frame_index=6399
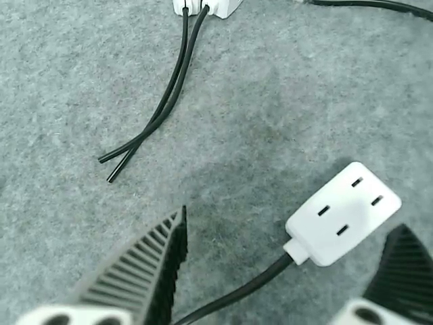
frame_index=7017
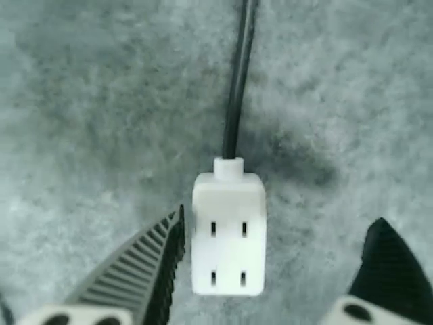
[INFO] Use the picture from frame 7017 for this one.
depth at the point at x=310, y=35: 11.5 cm.
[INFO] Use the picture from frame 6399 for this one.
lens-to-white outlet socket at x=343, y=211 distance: 14.6 cm.
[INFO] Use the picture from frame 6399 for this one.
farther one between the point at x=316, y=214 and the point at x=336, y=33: The point at x=336, y=33.
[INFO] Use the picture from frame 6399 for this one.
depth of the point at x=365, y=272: 15.5 cm.
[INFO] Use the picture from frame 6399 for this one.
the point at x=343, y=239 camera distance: 14.3 cm.
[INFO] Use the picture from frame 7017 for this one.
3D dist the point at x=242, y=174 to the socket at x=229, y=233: 2.5 cm.
